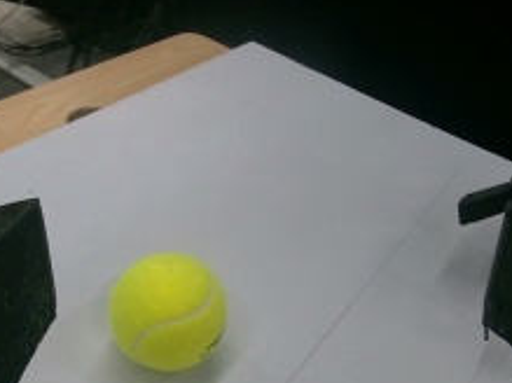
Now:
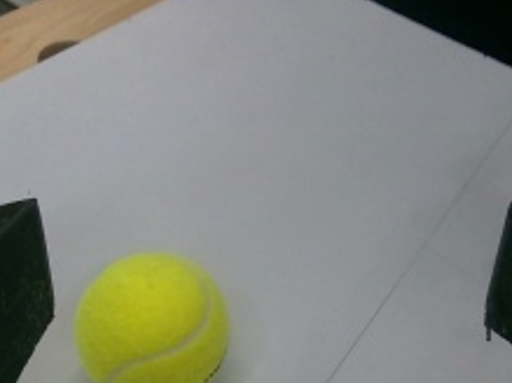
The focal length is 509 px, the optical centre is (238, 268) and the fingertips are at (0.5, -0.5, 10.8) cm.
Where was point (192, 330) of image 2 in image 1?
[200, 304]
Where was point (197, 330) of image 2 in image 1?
[204, 304]
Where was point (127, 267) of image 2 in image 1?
[152, 259]
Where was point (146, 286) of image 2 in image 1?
[167, 270]
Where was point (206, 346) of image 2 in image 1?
[210, 318]
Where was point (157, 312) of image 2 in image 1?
[175, 288]
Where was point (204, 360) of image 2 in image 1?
[208, 329]
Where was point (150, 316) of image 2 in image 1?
[169, 291]
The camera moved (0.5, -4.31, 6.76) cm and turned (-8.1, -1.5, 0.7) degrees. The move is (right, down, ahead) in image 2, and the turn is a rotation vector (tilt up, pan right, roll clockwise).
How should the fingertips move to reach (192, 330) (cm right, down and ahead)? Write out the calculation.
Same point in image 1: (200, 304)
Lens distortion: small
Corrected for the turn = (200, 304) rotated by (8.1, 1.5, -0.7) degrees = (213, 232)
Disparity in y = 232 - 330 = -98 px
Pixels from centre = 232 - 268 = -36 px
Depth = (focal length · move down - pixels from centre · move ahead) / disparity = (509 · (-4.31) - (-36) · 6.76) / (-98) = (-2193.79 - (-243.36)) / (-98) = -1950.43 / (-98) = 19.9 cm
Right of the camera = (x - centre x) · depth / focal length = (192 - 238) · 19.9 / 509 = -1.8 cm
Down from the camera = (y - centre y) · depth / focal length = (330 - 268) · 19.9 / 509 = 2.4 cm
Offset = (right, down, depth) - fingertips = (-1.8, 2.4, 19.9) - (0.5, -0.5, 10.8) = (-2.3, 2.9, 9.1) cm
Between the fingers? no
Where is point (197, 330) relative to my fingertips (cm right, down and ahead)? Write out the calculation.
Same point in image 1: (204, 304)
Lens distortion: small
Corrected for the turn = (204, 304) rotated by (8.1, 1.5, -0.7) degrees = (217, 232)
Disparity in y = 232 - 330 = -98 px
Pixels from centre = 232 - 268 = -36 px
Depth = (focal length · move down - pixels from centre · move ahead) / disparity = (509 · (-4.31) - (-36) · 6.76) / (-98) = (-2193.79 - (-243.36)) / (-98) = -1950.43 / (-98) = 19.9 cm
Right of the camera = (x - centre x) · depth / focal length = (197 - 238) · 19.9 / 509 = -1.6 cm
Down from the camera = (y - centre y) · depth / focal length = (330 - 268) · 19.9 / 509 = 2.4 cm
Offset = (right, down, depth) - fingertips = (-1.6, 2.4, 19.9) - (0.5, -0.5, 10.8) = (-2.1, 2.9, 9.1) cm
Between the fingers? no
